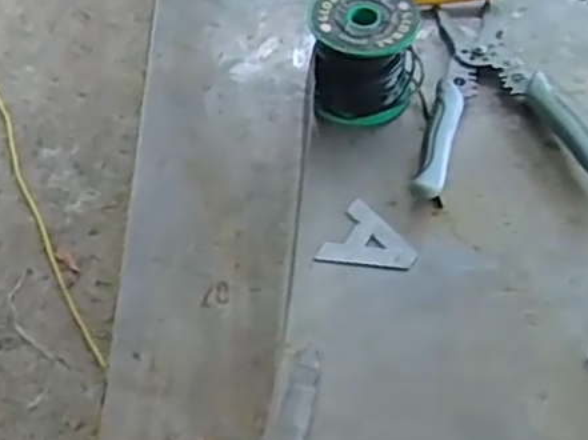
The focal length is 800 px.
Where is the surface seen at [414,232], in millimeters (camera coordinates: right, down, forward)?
(75, 8, 496)

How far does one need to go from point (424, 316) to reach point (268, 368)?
0.095 meters

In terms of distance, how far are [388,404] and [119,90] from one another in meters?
1.369

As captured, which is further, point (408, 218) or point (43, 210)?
point (43, 210)

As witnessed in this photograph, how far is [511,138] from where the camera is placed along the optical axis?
54.5 centimetres

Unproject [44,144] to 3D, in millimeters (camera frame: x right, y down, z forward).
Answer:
(-490, -148, 1584)

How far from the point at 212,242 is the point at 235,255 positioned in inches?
0.70

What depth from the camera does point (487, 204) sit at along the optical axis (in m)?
0.506

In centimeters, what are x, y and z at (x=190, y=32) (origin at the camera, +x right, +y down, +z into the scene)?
(-8.0, -14.4, 62.3)

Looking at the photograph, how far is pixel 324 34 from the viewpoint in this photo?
1.691ft

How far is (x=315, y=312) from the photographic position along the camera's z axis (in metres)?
0.463

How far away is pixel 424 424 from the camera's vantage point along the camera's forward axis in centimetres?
41.8

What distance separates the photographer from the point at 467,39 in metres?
0.592

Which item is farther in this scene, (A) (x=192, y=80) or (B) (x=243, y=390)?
(A) (x=192, y=80)

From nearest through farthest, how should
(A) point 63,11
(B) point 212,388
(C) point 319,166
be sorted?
1. (B) point 212,388
2. (C) point 319,166
3. (A) point 63,11

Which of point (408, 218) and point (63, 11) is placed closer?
point (408, 218)

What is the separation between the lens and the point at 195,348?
1.477 feet

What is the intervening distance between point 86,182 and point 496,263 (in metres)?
1.184

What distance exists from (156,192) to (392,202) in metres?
0.153

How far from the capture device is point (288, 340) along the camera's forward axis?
450 mm

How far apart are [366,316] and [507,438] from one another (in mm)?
103

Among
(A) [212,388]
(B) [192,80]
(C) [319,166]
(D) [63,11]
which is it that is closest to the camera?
(A) [212,388]

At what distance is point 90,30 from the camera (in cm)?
179.5
